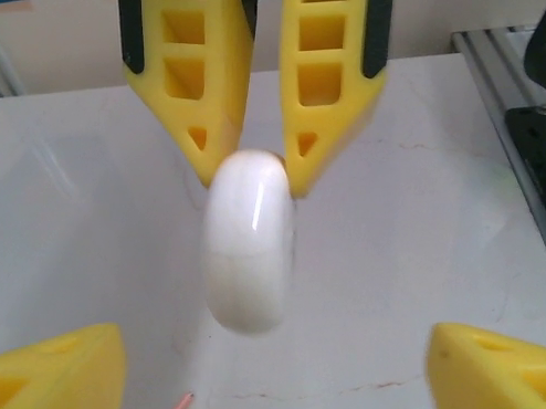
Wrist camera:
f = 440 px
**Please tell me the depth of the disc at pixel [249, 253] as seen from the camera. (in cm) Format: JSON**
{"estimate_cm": 9}

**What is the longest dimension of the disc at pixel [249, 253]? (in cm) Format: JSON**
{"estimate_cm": 4}

